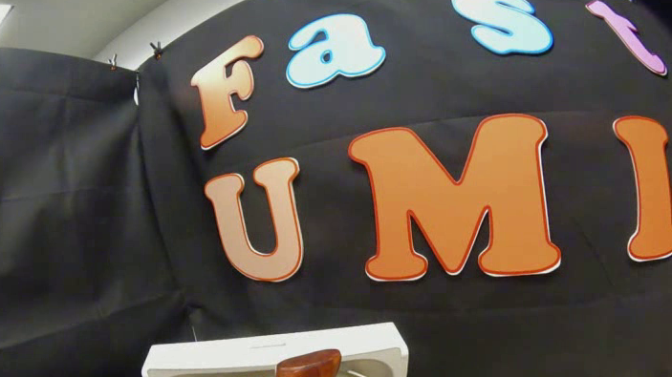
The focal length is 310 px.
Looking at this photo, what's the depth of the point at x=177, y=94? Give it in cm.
85.5
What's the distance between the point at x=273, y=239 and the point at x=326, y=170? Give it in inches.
8.5
